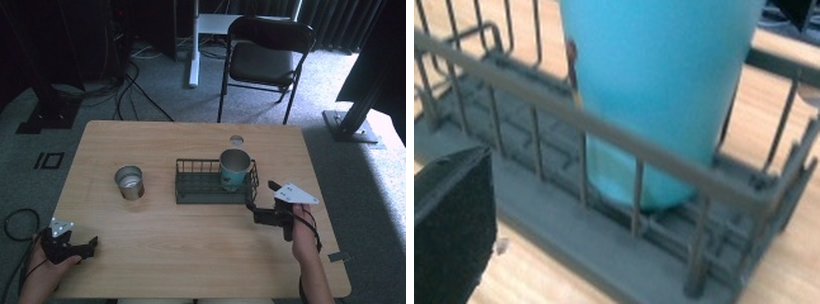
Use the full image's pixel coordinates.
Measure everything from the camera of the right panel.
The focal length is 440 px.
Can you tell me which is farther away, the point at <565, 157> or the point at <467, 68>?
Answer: the point at <565, 157>
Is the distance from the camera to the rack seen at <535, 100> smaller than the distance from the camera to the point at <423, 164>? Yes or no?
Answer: yes
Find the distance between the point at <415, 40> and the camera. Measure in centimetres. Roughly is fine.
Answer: 21 centimeters
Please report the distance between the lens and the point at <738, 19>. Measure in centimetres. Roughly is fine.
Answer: 14 centimeters
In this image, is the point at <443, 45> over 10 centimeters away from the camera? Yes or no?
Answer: yes
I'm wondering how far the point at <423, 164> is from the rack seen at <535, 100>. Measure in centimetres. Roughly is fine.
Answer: 14 centimeters
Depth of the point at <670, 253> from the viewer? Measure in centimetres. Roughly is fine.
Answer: 21 centimeters
